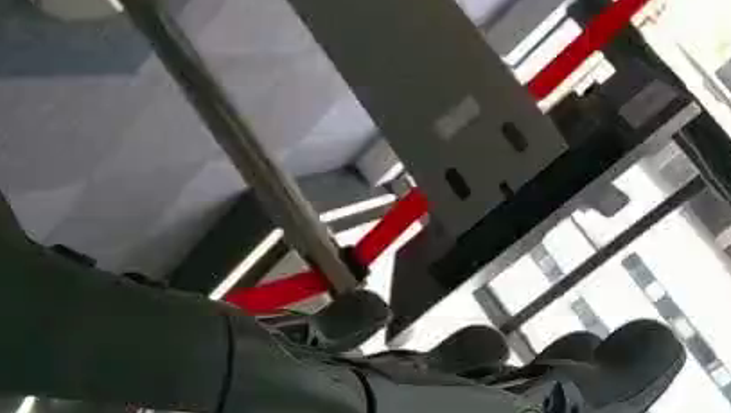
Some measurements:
| pixel <318, 133> depth (feet) | 11 |
| the grey post panel at <410, 90> depth (feet) | 4 |
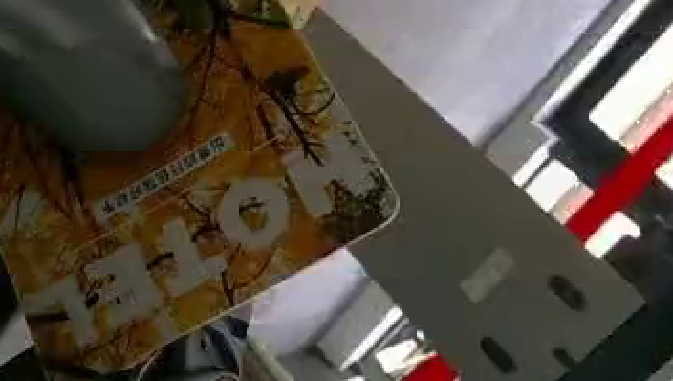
| pixel <641, 290> depth (feet) | 3 |
| pixel <557, 81> depth (feet) | 11 |
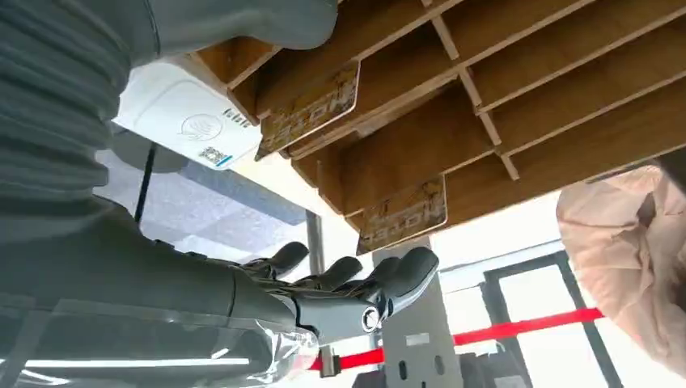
| pixel <523, 341> depth (feet) | 10 |
| pixel <492, 296> depth (feet) | 11 |
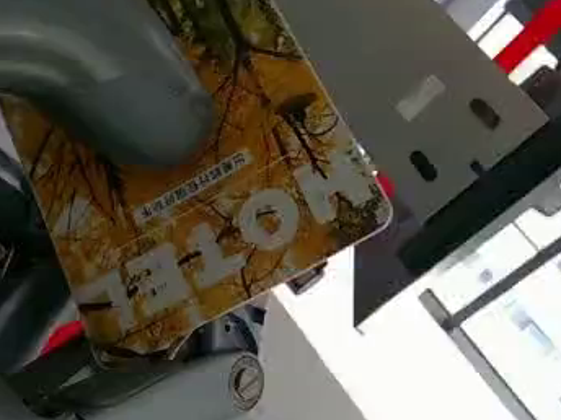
| pixel <537, 368> depth (feet) | 11 |
| pixel <538, 290> depth (feet) | 11 |
